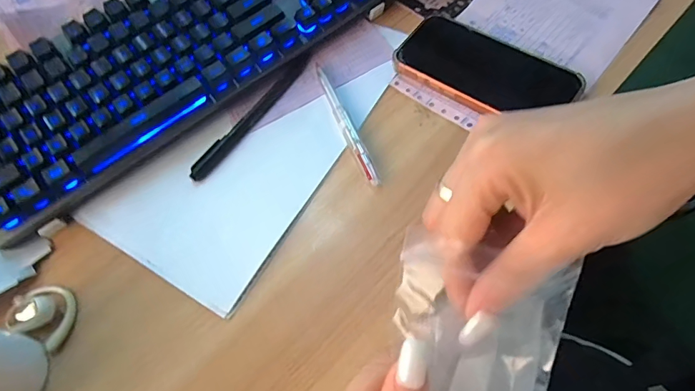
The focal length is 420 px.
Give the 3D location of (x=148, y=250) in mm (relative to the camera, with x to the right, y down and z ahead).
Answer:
(-150, 41, 316)

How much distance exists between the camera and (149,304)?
0.977 ft

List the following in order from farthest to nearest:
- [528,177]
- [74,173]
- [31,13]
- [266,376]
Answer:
[31,13] > [74,173] > [266,376] > [528,177]

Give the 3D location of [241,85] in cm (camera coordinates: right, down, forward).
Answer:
(-9.2, -9.5, 36.5)

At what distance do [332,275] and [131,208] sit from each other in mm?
171

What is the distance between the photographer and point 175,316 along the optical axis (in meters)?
0.290

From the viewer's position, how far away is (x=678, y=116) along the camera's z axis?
0.141 meters

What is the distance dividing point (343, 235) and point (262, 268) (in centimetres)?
6.3

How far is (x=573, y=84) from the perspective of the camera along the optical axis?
1.135 ft

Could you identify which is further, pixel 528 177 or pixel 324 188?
pixel 324 188

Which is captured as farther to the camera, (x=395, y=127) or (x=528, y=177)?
(x=395, y=127)

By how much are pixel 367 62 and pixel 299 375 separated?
0.270 metres

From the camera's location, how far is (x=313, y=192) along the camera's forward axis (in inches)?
12.99

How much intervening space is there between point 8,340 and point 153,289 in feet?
0.285

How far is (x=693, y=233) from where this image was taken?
1.166m

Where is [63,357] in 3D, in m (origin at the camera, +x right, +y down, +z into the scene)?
(-0.196, 0.112, 0.290)

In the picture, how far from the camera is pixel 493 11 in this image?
403 millimetres

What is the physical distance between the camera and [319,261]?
1.000 ft

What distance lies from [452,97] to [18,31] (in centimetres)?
41.7

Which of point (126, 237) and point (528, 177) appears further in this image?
point (126, 237)

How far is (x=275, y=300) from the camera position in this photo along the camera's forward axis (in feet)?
0.965

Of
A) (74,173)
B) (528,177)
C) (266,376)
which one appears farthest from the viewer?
(74,173)

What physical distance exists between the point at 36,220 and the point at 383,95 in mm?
293
